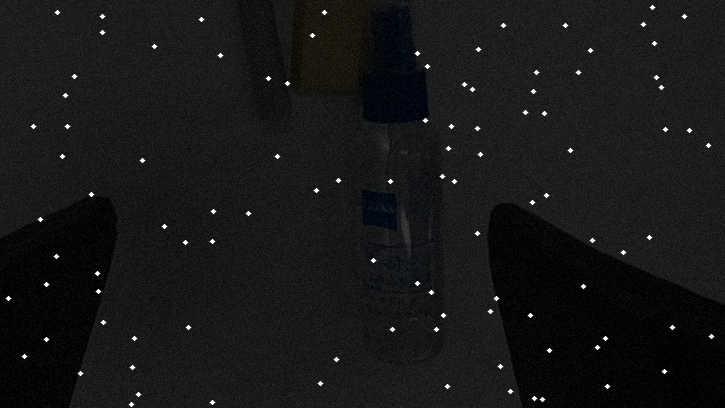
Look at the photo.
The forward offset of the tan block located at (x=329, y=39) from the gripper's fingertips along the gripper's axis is 0.08 m.
